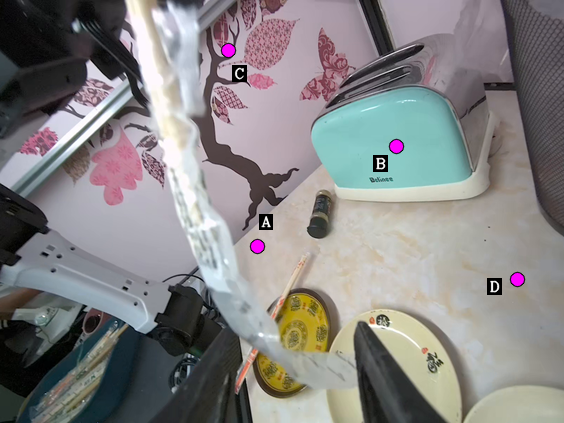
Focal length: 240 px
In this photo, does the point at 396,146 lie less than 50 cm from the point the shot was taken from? Yes.
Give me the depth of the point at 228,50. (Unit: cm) It's 57.5 cm away.
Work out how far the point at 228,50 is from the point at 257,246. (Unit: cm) It's about 46.1 cm.
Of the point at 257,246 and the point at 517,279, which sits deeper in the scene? The farther one is the point at 257,246.
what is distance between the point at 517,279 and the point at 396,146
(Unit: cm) Close to 21.2 cm.
